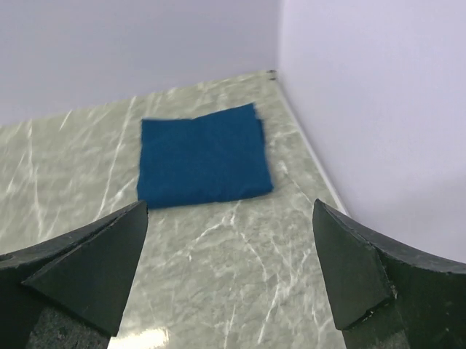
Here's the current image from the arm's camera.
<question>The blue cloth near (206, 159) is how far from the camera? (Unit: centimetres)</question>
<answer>52</answer>
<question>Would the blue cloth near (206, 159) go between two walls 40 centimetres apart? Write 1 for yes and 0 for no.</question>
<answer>1</answer>
